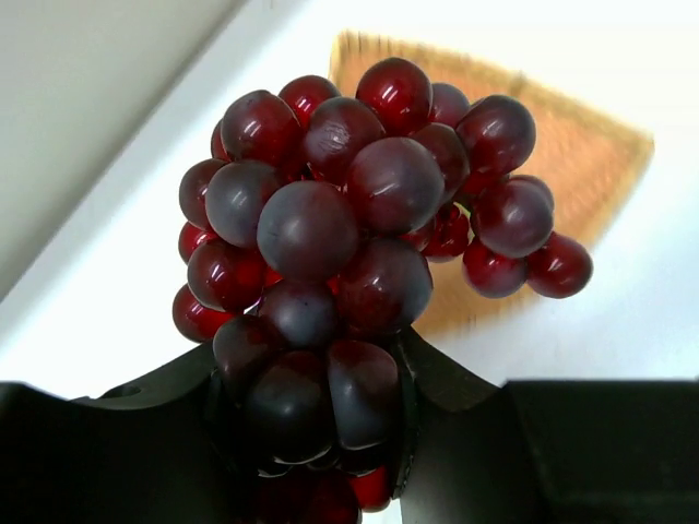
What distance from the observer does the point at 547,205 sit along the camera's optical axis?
112 millimetres

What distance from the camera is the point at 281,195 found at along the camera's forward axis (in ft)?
0.292

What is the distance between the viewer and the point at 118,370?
0.375 m

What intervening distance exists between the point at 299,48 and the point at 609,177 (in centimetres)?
26.6

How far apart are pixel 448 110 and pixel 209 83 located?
0.333 m

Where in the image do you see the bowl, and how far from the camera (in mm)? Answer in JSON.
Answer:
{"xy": [595, 153], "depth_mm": 289}

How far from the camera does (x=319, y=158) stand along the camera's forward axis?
0.100 metres

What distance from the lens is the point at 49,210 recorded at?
40.2cm

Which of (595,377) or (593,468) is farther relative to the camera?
(595,377)

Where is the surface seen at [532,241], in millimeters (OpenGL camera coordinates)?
(50, 6, -113)

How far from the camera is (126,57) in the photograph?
0.367 meters

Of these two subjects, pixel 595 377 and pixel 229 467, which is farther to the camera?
pixel 595 377

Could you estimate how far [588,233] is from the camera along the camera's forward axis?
0.289 metres

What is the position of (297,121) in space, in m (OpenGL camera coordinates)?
(-0.011, 0.036, -0.106)

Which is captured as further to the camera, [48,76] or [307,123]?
[48,76]

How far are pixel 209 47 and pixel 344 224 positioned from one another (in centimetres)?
37.7

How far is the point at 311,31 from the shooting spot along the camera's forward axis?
36.9cm

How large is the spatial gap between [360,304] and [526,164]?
0.268 metres
